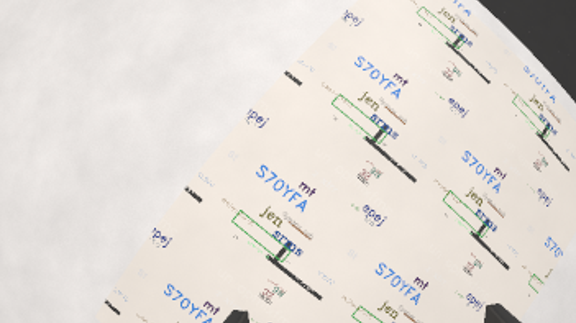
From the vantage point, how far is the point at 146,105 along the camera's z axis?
20.0 cm

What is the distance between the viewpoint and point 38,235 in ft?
0.626

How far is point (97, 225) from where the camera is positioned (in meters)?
0.192

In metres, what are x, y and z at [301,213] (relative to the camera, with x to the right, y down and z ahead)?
(0.007, 0.028, 0.193)

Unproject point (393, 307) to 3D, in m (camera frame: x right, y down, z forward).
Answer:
(0.057, 0.080, 0.186)

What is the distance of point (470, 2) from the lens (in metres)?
0.211

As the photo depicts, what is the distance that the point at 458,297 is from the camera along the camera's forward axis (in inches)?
7.34

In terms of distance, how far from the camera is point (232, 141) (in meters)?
0.197

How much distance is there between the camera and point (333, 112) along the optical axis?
0.200m

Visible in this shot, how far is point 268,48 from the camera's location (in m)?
0.205

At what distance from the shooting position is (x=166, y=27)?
20.7cm
